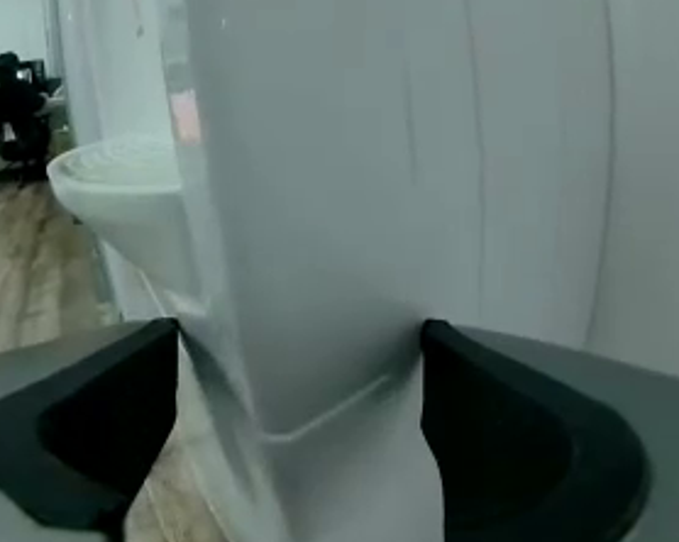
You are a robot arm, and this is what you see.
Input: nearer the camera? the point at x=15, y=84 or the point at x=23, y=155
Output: The point at x=15, y=84 is in front.
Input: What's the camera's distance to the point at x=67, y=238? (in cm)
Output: It's about 137 cm away.
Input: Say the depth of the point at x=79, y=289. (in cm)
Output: It's 98 cm away.
